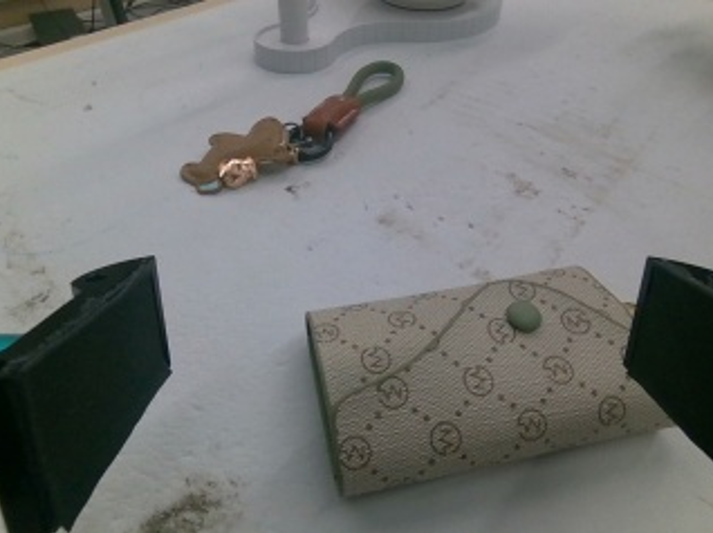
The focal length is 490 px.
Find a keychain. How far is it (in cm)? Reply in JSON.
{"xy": [283, 144], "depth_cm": 25.1}
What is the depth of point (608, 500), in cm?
14.1
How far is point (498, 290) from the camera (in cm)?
15.4
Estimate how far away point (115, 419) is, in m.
0.08
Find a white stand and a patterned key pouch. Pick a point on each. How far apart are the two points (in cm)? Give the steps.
White stand: at (297, 45), depth ≈ 33.5 cm
Patterned key pouch: at (456, 393), depth ≈ 13.2 cm
Offset across the image ≈ 19.9 cm
Depth offset = 33.5 − 13.2 = 20.3 cm
Straight-line distance = √(offset across the image² + depth offset²) = √(19.9² + 20.3²) = 28.4 cm
